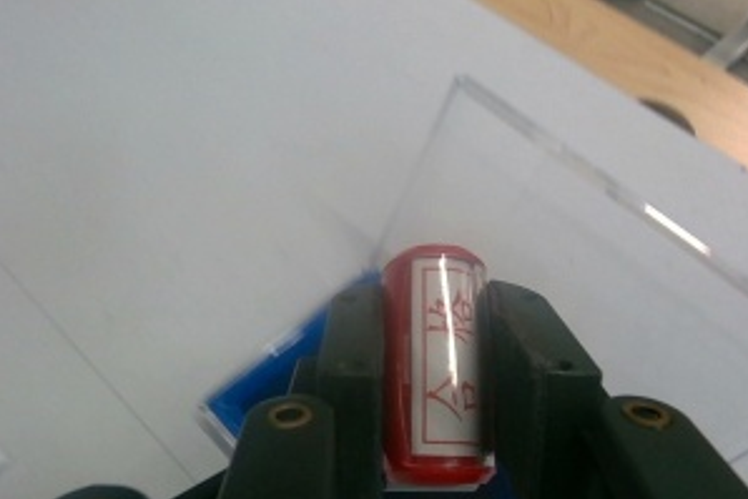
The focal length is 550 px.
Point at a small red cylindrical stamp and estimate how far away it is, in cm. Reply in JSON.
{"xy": [435, 447], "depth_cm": 8.7}
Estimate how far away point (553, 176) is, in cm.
27.4
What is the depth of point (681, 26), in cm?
147.2
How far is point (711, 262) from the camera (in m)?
0.260
